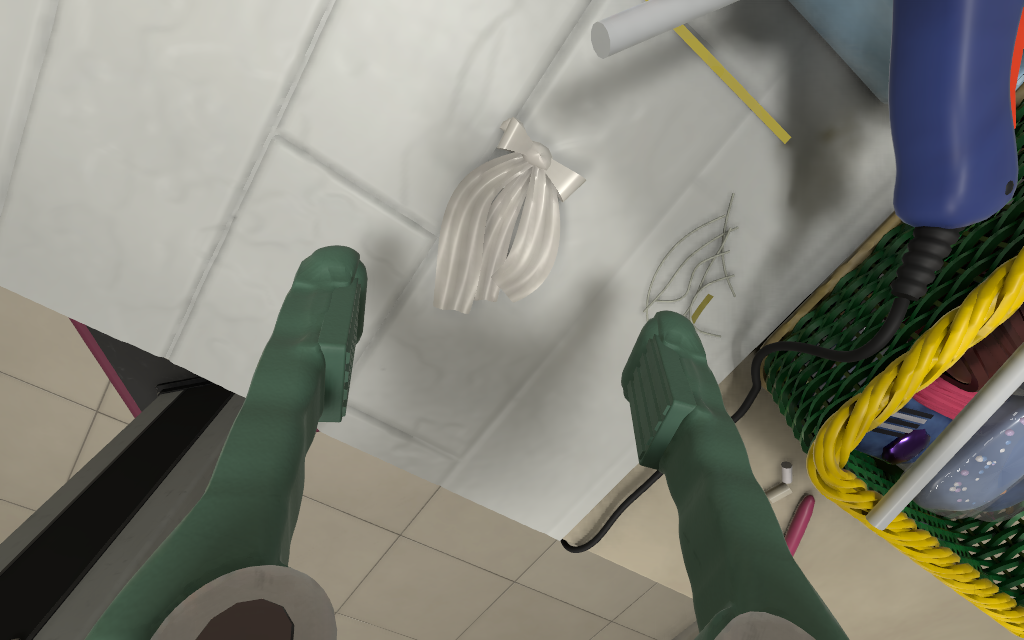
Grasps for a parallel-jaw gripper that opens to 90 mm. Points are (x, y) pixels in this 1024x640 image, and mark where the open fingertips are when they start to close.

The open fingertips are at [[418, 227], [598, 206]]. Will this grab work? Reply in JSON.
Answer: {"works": false, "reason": "slips"}

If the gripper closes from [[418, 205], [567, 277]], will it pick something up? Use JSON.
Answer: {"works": true}

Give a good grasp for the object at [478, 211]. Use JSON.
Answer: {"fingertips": [[418, 205], [579, 247]]}

